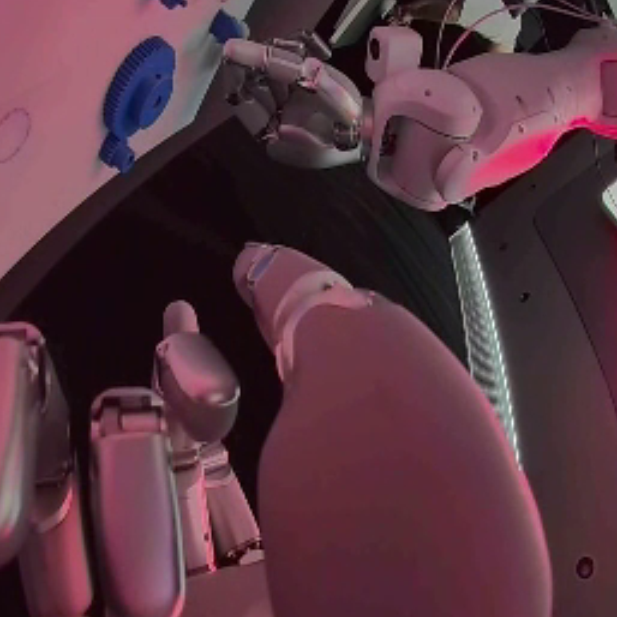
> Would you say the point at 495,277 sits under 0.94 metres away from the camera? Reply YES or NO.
NO
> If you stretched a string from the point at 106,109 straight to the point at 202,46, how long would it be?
around 118 millimetres
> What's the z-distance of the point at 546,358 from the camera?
around 1515 millimetres
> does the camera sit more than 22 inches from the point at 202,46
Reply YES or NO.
NO
